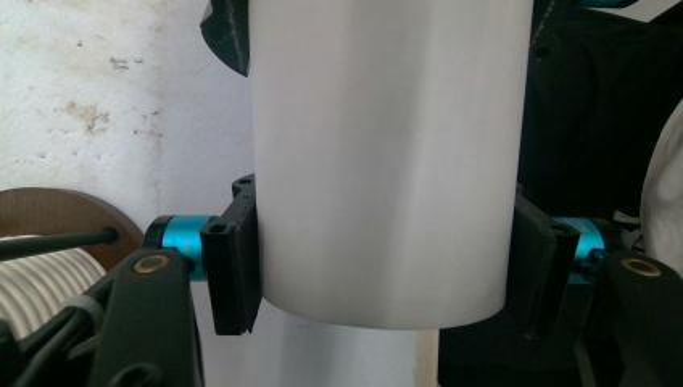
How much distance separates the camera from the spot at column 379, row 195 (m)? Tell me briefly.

Roughly 0.066 m.

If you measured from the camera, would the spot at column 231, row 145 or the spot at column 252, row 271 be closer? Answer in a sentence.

The spot at column 252, row 271 is closer.

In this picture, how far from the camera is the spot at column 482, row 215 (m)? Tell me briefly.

0.070 m from the camera.

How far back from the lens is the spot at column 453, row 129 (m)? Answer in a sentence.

The camera is 0.065 m from the spot at column 453, row 129.

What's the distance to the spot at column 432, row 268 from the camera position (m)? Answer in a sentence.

The depth is 0.067 m.

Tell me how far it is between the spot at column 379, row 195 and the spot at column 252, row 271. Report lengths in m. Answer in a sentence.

It's about 0.034 m.

